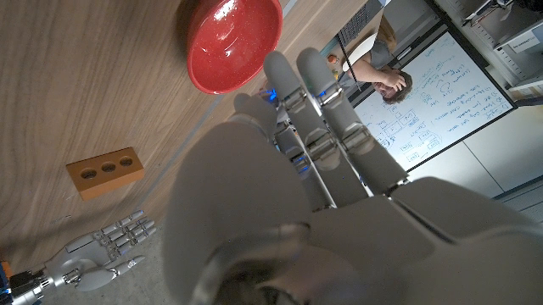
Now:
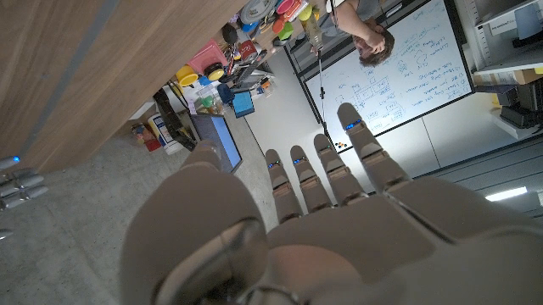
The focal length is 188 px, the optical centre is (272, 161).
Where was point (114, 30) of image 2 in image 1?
[204, 128]
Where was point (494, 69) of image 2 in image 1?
[531, 83]
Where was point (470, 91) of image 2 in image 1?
[511, 107]
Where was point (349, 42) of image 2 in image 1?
[367, 87]
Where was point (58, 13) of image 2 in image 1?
[179, 128]
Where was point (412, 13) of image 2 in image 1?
[423, 51]
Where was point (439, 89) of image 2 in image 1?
[474, 111]
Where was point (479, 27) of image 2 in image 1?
[499, 49]
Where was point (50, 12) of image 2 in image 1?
[176, 128]
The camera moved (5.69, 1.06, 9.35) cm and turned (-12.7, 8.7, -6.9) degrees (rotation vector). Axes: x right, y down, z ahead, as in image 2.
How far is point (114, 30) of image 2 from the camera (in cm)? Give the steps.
Same point in image 1: (204, 128)
Lens distortion: small, but non-square pixels can throw off triangulation
Estimated depth ≈ 36.0 cm
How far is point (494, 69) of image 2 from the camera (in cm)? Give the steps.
Same point in image 1: (531, 83)
Lens distortion: small, but non-square pixels can throw off triangulation
Estimated depth ≈ 140.9 cm
